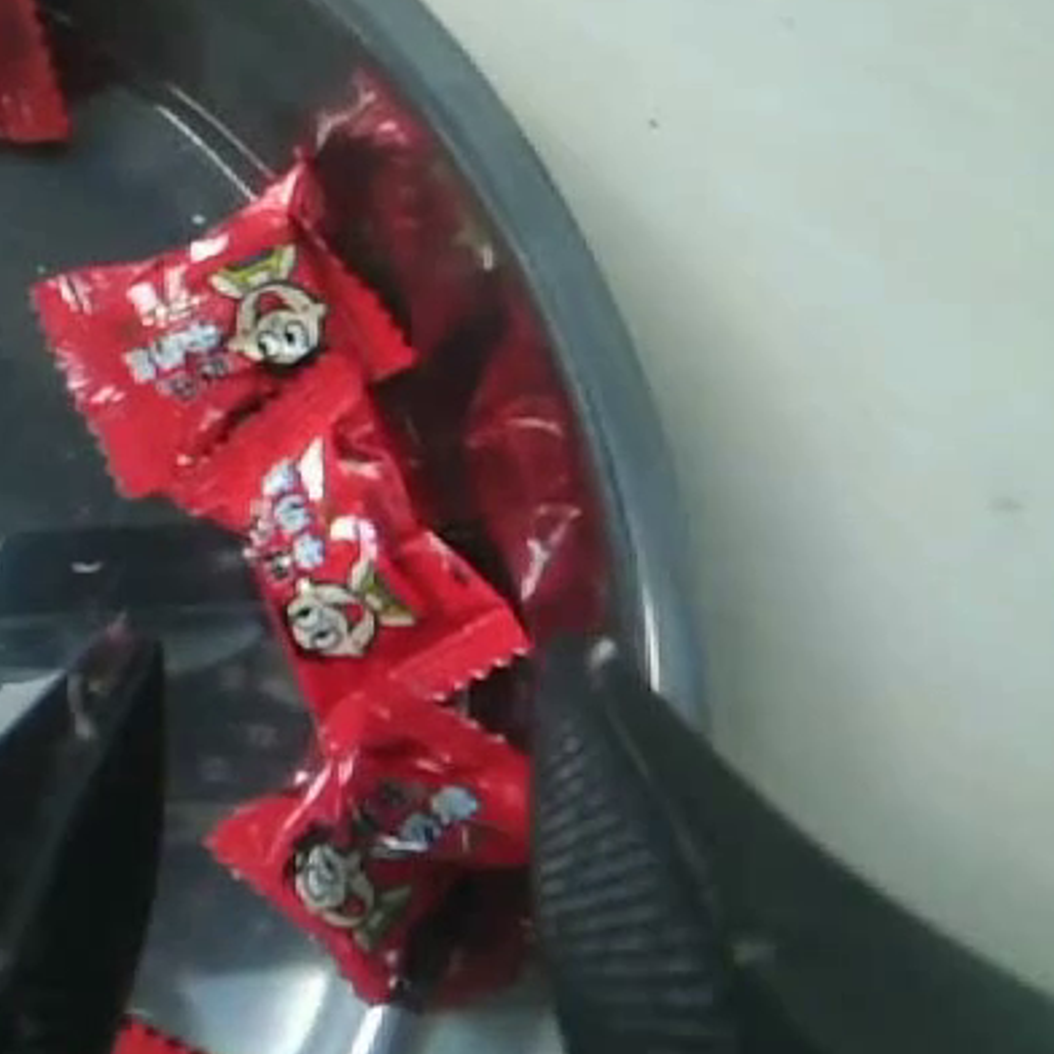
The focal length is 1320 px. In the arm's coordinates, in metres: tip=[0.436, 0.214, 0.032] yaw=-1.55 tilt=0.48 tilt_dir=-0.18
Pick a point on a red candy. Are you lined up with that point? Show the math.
Red candy: at (383, 840)
Where the gripper would land: (323, 681)
Offset right in the picture: about 0.007 m
Offset up in the picture: about -0.016 m
Picture right, in the arm's axes = (cos(yaw), sin(yaw)) = (cos(-1.55), sin(-1.55)) = (0.021, -1.000)
Picture up, in the arm's axes = (-sin(yaw), cos(yaw)) = (1.000, 0.021)
Move = offset right * picture right + offset up * picture up = 0.007 * (0.021, -1.000) + (-0.016) * (1.000, 0.021) = (-0.016, -0.007) m
New position = tip + move = (0.436, 0.214) + (-0.016, -0.007) = (0.420, 0.207) m
Length of the move = sqrt((-0.016)^2 + (-0.007)^2) = 0.017 m
Lined up (within 0.02 m)? 0.017 < 0.02, so yes
